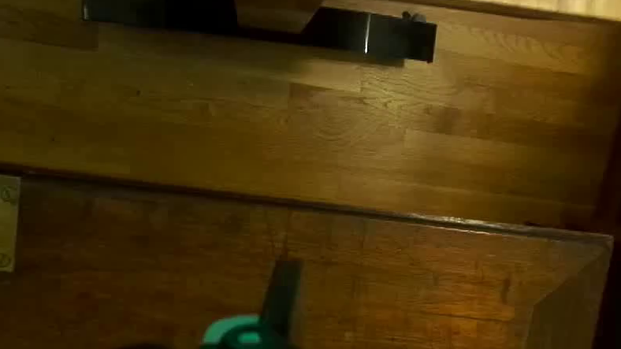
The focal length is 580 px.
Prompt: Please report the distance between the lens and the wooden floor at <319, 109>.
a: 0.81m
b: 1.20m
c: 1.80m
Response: b

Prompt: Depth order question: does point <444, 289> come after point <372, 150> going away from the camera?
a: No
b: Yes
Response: a

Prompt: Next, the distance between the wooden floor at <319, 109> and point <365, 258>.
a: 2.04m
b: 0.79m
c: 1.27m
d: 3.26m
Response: b

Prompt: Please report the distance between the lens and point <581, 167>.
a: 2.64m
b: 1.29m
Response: b

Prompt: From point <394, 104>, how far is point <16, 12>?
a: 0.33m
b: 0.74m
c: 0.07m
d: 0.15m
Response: b

